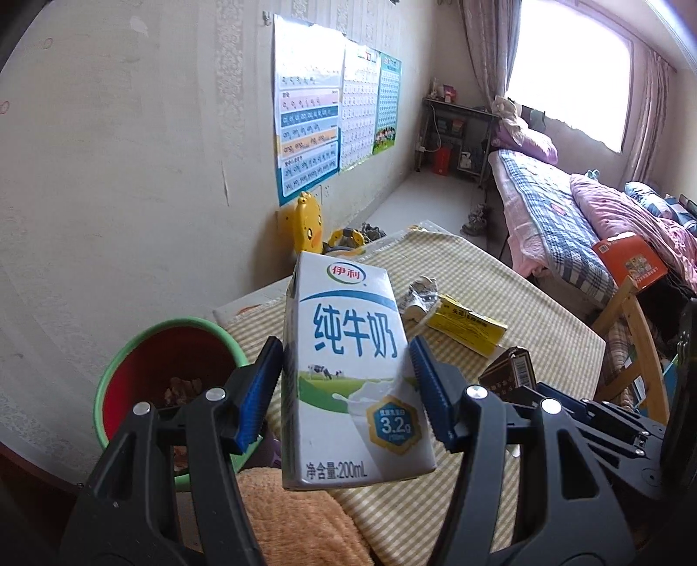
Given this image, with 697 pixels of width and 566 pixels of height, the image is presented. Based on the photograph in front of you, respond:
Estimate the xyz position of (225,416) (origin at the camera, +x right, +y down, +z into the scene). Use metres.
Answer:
(-0.037, 0.043, 0.067)

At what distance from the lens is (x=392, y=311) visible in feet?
0.413

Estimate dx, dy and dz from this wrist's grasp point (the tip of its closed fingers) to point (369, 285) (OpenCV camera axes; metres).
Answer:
(0.012, -0.029, 0.004)

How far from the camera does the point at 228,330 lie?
36.2 cm

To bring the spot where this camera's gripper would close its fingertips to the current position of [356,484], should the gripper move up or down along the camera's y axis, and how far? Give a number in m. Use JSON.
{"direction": "down", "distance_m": 0.033}

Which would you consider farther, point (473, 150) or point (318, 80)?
point (473, 150)

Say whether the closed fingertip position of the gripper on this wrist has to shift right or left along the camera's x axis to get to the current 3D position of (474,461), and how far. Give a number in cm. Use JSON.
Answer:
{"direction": "right", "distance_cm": 3.1}

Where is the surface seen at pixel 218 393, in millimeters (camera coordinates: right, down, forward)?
(-41, 38, 72)

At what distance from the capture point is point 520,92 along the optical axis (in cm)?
177.2

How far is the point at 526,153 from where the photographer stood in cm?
168.6

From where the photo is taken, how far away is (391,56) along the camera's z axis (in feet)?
3.619

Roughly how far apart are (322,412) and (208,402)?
0.121 ft

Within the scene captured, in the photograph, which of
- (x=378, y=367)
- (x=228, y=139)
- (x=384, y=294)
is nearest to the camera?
(x=378, y=367)

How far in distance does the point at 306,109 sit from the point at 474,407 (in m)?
0.864

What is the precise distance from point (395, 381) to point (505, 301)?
0.443 meters

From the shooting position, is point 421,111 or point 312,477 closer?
point 312,477

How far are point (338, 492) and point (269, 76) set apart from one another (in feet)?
2.644

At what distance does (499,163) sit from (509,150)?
0.417m

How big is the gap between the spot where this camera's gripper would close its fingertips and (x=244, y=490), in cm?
19.2

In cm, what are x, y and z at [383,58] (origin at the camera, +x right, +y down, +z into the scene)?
(18.4, -108.0, 101.9)

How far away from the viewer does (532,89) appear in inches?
66.38

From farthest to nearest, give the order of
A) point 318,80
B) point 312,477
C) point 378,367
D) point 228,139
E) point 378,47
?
point 378,47 → point 318,80 → point 228,139 → point 378,367 → point 312,477

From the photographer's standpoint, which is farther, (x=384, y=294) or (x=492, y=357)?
(x=492, y=357)

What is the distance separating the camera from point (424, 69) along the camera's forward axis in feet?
5.658

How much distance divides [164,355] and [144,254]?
0.690 ft

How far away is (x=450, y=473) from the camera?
0.221m

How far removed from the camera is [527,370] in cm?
15.8
